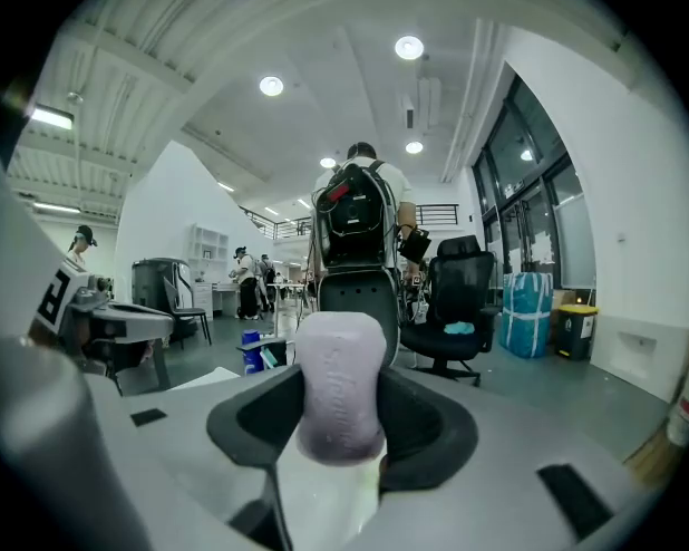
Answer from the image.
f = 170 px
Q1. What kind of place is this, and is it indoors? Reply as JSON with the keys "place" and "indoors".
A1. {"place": "large open workspace", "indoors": true}

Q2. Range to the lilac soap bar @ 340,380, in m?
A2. ~0.09 meters.

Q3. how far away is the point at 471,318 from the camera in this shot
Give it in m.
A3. ~0.97 meters.

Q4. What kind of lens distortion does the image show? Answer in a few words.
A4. Strong fisheye curving, dark corners

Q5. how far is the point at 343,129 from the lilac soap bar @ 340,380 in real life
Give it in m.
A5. ~5.57 meters.

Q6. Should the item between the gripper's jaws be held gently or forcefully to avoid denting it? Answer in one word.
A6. Gently

